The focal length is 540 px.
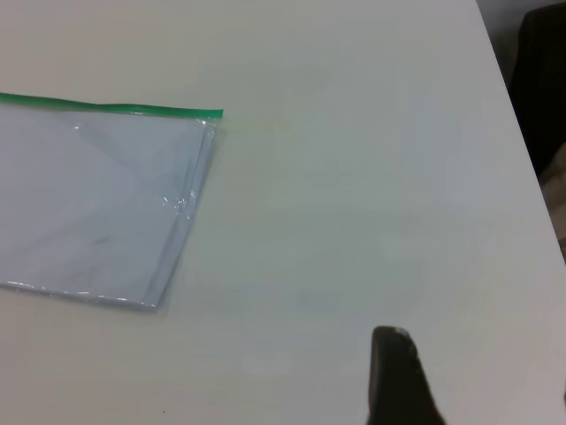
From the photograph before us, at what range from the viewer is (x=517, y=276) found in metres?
0.520

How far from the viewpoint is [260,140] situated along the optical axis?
0.606m

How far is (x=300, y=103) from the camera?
0.634 m

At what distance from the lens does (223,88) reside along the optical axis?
0.646 metres

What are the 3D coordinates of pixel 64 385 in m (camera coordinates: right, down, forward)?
(-0.186, 0.146, 0.471)

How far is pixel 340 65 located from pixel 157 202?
28.5 centimetres

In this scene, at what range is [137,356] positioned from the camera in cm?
48.4

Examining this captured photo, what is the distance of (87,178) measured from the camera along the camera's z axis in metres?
0.579

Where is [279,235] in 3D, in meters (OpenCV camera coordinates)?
(0.002, 0.018, 0.546)

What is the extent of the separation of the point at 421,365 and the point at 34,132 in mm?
478

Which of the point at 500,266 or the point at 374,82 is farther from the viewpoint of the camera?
the point at 374,82

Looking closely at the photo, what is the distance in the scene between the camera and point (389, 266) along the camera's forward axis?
0.528m

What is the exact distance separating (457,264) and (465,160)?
12.8cm

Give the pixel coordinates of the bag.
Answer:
(87,204)

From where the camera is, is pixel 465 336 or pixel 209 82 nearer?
pixel 465 336

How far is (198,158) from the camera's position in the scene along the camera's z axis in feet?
1.946

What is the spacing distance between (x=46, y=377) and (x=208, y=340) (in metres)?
0.143
